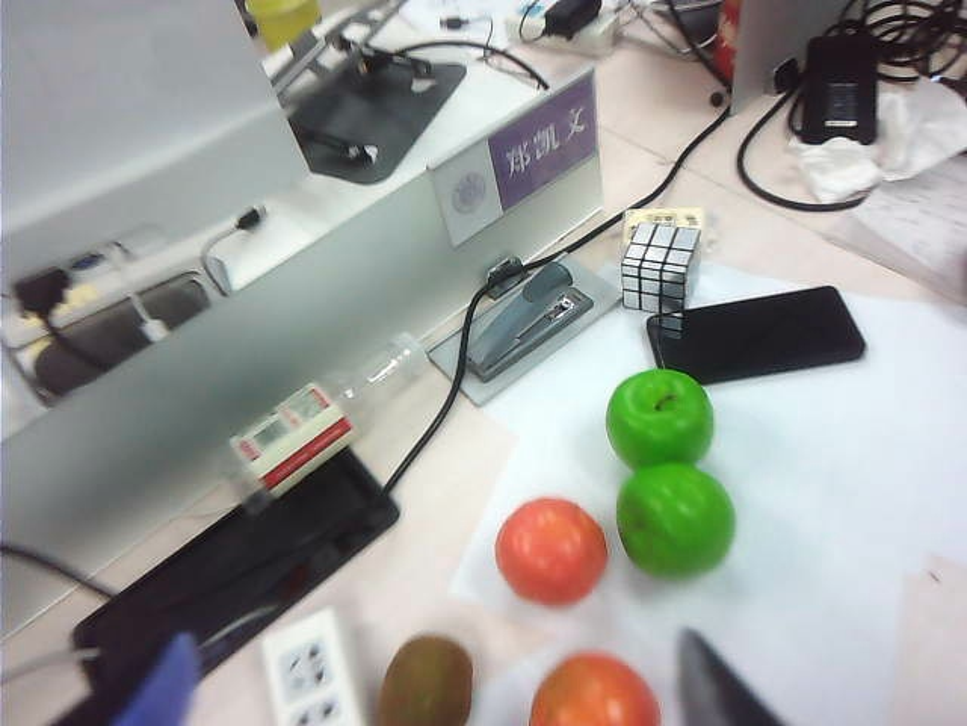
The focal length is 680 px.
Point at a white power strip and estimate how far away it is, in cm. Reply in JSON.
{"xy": [307, 657], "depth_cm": 47.8}
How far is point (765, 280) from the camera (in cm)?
64.5
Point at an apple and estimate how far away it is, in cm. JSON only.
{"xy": [659, 419], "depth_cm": 49.5}
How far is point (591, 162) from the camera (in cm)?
67.8
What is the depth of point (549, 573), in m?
0.452
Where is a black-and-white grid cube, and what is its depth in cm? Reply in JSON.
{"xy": [659, 256], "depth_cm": 60.9}
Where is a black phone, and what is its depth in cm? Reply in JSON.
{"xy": [804, 328], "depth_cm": 59.1}
